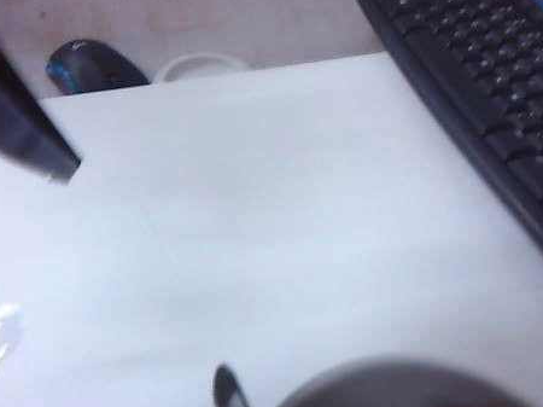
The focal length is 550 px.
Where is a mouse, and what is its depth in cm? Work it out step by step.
Pixel: (83, 65)
Edges: (46, 70), (128, 59)
Size in the image = √((128 − 46)² + (70 − 59)²) = 83 px
Physical size ≈ 6.7 cm
Distance from the camera = focal length × physical size / size in the image = 550 × 6.7 / 83 = 44.4 cm
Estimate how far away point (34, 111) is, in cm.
15.2
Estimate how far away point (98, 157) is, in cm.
34.6
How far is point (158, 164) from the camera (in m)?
0.344
